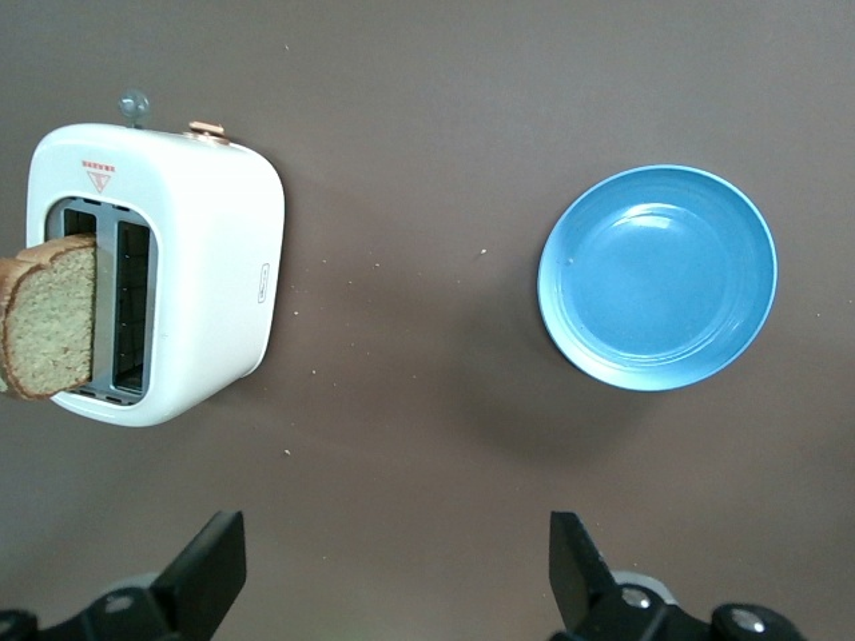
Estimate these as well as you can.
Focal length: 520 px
Query: Which is closer to the tips of the gripper's fingers, the slice or the blue plate at <657, 279>?
Result: the slice
Query: From the camera's view, to reach the slice, which way must the white toaster travel horizontally?
Result: left
Query: If the gripper moves 10 centimeters straight forward, do its fingertips undershoot the position level with the white toaster? Answer yes or no.
Result: yes
